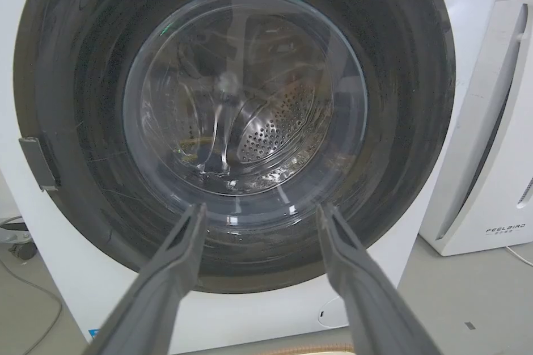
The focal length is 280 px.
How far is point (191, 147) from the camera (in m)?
0.392
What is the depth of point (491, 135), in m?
0.649
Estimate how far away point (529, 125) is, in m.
0.610
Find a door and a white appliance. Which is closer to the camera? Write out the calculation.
Door: at (406, 111), depth ≈ 34.3 cm
White appliance: at (531, 139), depth ≈ 63.2 cm
Depths: 34.3 < 63.2
Answer: door
